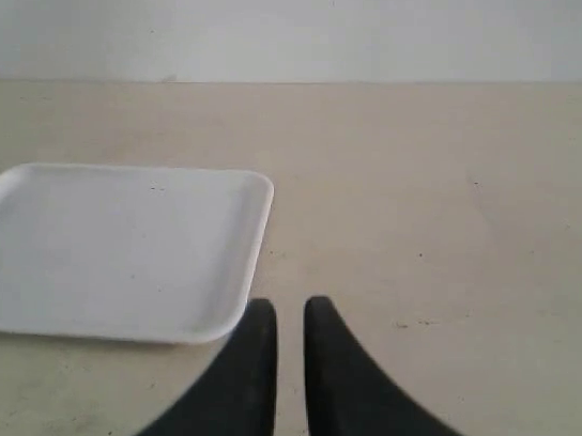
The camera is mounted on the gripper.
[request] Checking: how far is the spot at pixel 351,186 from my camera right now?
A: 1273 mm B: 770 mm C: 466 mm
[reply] C: 466 mm
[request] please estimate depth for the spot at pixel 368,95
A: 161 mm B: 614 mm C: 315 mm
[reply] B: 614 mm
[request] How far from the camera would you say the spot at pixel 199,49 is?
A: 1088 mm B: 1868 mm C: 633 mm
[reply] C: 633 mm
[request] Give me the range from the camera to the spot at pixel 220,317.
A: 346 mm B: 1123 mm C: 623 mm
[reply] A: 346 mm
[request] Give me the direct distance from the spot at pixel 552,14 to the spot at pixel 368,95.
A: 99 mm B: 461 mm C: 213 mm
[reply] C: 213 mm
